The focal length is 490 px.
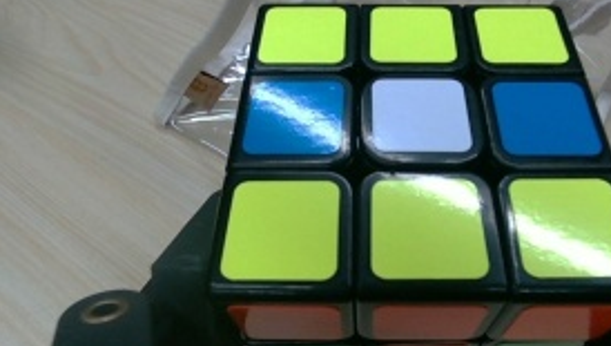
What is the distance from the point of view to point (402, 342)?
0.248ft

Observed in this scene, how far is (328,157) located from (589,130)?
0.134ft

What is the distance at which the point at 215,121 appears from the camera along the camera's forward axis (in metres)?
0.32

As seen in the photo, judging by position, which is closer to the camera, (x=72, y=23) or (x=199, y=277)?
(x=199, y=277)

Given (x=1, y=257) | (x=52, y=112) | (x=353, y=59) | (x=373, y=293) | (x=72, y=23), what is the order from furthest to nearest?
(x=72, y=23) > (x=52, y=112) > (x=1, y=257) > (x=353, y=59) > (x=373, y=293)

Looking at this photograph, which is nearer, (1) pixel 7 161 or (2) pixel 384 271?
(2) pixel 384 271

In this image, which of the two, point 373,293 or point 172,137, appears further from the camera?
point 172,137

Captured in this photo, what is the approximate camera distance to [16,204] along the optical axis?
0.29 metres

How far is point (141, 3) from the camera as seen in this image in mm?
399

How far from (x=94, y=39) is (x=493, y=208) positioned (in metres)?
0.37

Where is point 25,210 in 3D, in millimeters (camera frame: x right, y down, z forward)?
(-153, 21, 287)

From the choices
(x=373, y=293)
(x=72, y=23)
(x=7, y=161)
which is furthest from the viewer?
(x=72, y=23)

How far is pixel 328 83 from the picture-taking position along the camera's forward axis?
81 mm

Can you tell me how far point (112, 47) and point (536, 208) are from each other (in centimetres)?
36.0

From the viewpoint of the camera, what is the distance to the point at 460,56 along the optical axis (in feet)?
0.27

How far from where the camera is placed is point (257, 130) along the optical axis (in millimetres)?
78

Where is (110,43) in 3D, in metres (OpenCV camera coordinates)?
(-0.140, -0.094, 0.372)

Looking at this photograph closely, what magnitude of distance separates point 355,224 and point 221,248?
19 millimetres

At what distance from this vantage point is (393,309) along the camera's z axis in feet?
0.21

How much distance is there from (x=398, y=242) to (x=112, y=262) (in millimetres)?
233

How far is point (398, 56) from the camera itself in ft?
0.27

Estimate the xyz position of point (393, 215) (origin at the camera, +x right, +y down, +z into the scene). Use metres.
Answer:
(0.013, 0.006, 0.067)
